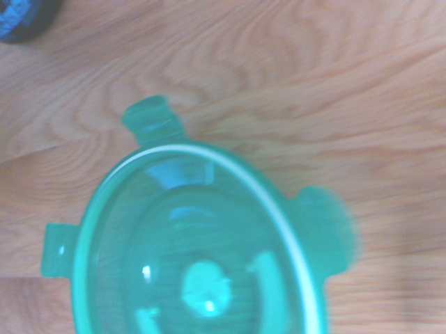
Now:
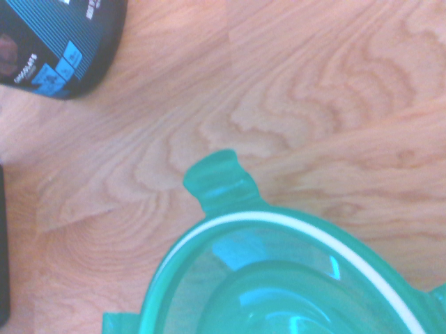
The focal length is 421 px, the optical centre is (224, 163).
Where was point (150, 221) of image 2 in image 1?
[91, 157]
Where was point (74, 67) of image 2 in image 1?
[22, 14]
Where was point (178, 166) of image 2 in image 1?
[117, 111]
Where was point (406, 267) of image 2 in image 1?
[282, 188]
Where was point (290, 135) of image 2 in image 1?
[210, 90]
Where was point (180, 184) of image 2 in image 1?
[118, 126]
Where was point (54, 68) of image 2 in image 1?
[1, 14]
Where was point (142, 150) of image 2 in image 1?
[84, 95]
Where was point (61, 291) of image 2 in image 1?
[6, 219]
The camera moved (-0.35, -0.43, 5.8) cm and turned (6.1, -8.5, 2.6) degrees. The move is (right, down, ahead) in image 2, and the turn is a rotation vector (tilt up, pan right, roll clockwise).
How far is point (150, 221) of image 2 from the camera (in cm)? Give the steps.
In image 1: (91, 157)
Lens distortion: small
Corrected for the turn = (91, 157) rotated by (-6.1, 8.5, -2.6) degrees = (158, 206)
Disparity in y = 206 - 221 = -15 px
Pixels from centre = 206 - 163 = 43 px
Depth = (focal length × move down - pixels from centre × move ahead) / disparity = (421 × (-0.43) - 43 × 5.8) / (-15) = (-181.03 - 249.4) / (-15) = -430.43 / (-15) = 28.7 cm
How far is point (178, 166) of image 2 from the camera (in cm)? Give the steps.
In image 1: (117, 111)
Lens distortion: small
Corrected for the turn = (117, 111) rotated by (-6.1, 8.5, -2.6) degrees = (181, 160)
Disparity in y = 160 - 166 = -6 px, too small to triangulate
Depth by eye ≈ 26.7 cm
